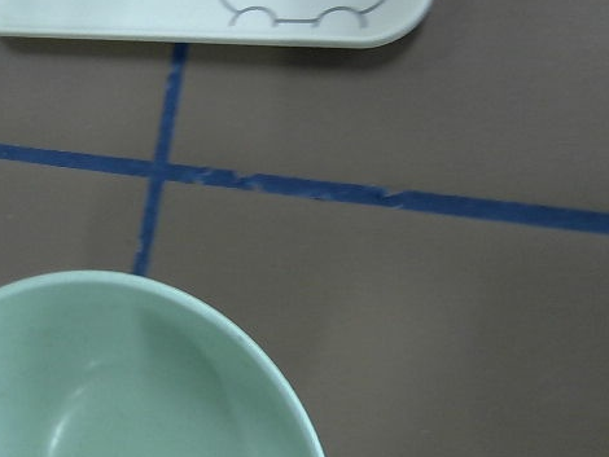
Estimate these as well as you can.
distance from the surface at x=197, y=330 to the surface at x=188, y=321:
4 mm
the surface at x=126, y=30 observed depth:
353 mm
measured distance the surface at x=214, y=168 to the surface at x=557, y=288:
182 mm
distance from the surface at x=126, y=30 to the surface at x=35, y=209:
122 mm
